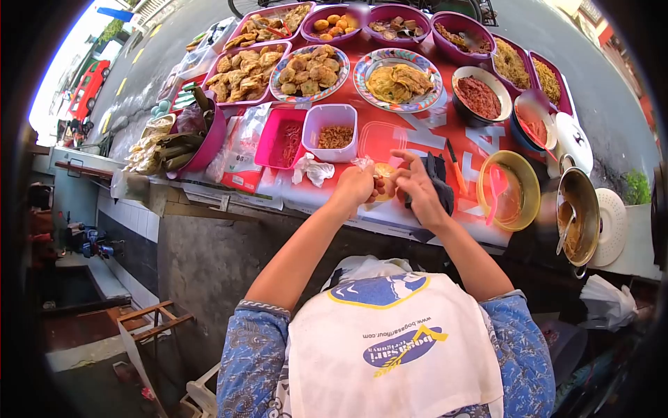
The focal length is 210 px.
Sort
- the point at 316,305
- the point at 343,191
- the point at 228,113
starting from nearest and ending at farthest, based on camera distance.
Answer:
1. the point at 316,305
2. the point at 343,191
3. the point at 228,113

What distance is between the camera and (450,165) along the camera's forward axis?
1.585 ft

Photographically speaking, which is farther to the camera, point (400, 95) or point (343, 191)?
point (400, 95)

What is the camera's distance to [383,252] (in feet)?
3.92

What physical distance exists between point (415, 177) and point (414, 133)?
252 mm

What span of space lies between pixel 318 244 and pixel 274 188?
318 mm

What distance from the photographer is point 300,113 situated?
0.55 meters

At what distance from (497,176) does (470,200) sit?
0.10 metres

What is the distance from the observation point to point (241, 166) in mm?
552

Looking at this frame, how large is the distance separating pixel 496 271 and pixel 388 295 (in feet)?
0.66

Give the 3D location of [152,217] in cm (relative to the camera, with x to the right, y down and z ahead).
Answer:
(-196.4, 0.9, 155.8)

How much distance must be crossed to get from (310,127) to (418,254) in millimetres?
934

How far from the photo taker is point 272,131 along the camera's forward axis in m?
0.54

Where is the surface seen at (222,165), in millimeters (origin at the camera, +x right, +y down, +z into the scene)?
(-361, -155, 560)

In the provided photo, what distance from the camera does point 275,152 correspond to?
561mm

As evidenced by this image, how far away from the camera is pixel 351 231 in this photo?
1.21 metres

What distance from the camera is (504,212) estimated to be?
1.487 ft

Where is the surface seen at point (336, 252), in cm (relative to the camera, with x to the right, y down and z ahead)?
(-3.1, 21.7, 131.0)

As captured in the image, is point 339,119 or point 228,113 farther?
point 228,113

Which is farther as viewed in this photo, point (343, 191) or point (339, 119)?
point (339, 119)

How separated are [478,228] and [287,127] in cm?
57.5

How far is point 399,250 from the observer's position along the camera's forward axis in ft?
3.79

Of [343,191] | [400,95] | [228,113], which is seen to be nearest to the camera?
[343,191]
